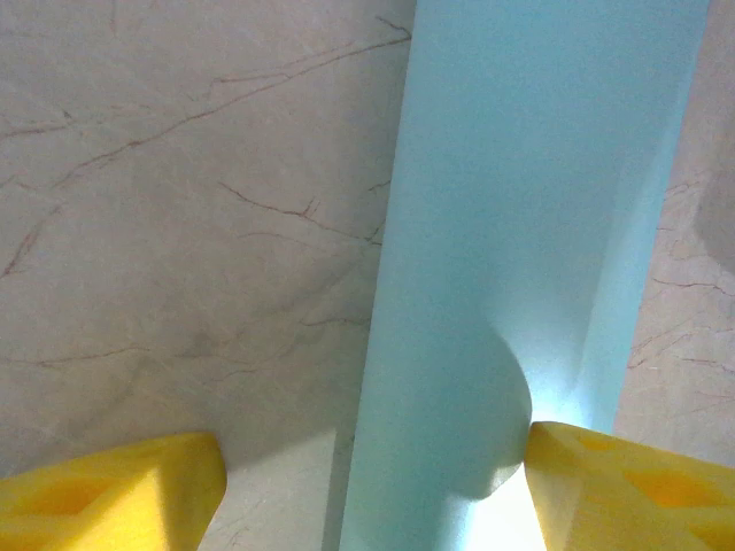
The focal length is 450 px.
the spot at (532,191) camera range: 0.08 metres
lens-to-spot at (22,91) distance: 0.07 metres
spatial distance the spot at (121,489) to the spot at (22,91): 0.06 metres
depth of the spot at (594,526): 0.07 metres
